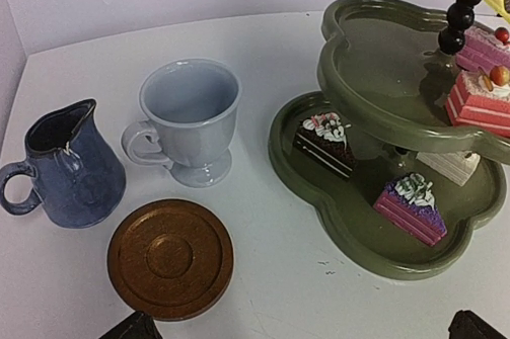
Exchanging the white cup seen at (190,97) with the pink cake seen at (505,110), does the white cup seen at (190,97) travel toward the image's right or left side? right
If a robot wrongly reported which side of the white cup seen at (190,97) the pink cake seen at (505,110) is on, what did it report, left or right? left
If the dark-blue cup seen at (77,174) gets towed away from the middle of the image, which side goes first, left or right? left
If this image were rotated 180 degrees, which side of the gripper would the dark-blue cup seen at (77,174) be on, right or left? right
